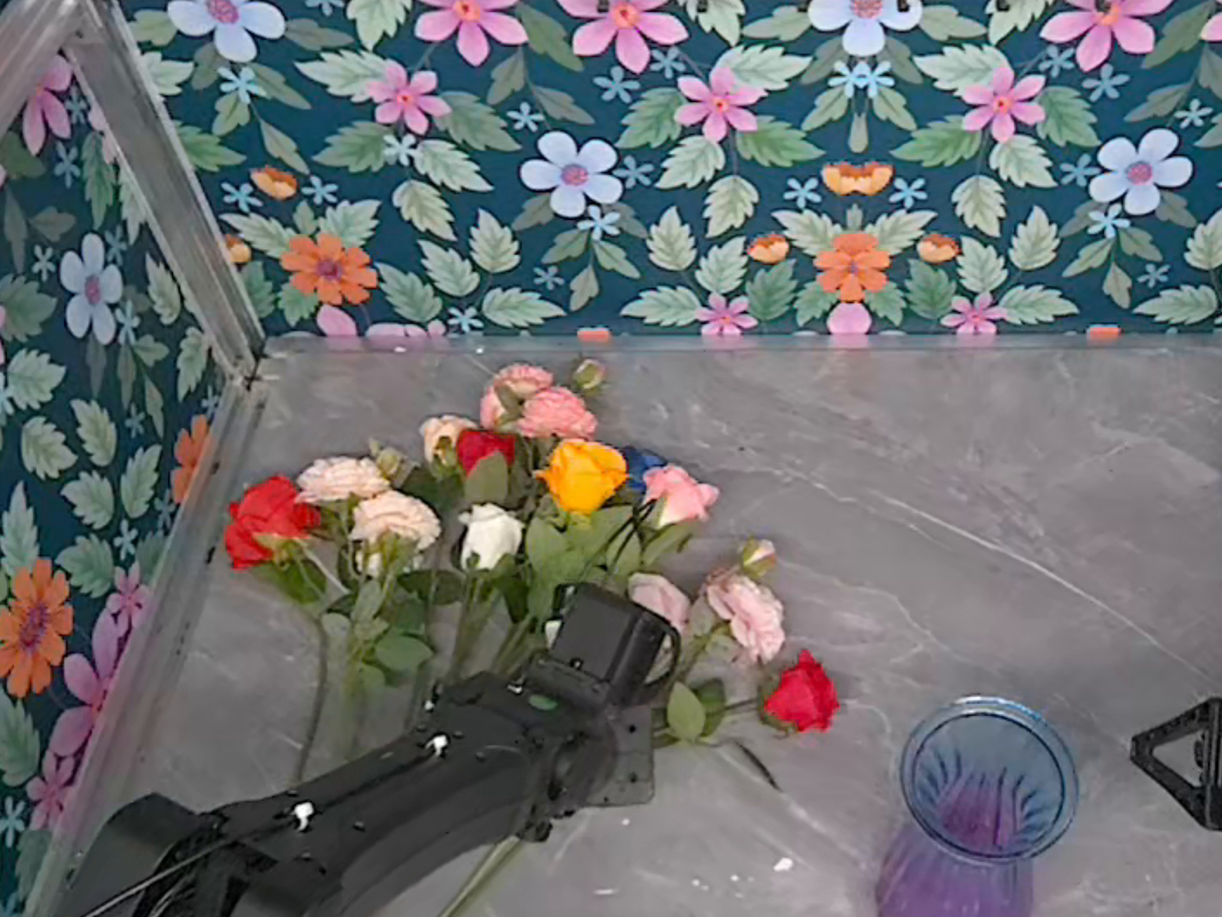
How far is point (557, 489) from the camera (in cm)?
102.5
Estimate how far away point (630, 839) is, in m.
0.92
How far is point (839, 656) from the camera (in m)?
1.01
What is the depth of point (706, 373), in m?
1.21
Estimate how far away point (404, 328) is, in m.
1.25
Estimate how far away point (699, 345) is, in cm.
125.2
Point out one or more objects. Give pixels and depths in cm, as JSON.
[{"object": "red rose stem", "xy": [801, 699], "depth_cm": 94.5}, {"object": "blue purple glass vase", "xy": [992, 784], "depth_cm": 77.0}]
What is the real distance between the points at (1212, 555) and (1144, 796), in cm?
23.9
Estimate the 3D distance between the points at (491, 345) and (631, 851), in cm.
55.5
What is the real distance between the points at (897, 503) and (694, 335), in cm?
29.1
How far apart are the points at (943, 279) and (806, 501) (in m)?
0.27
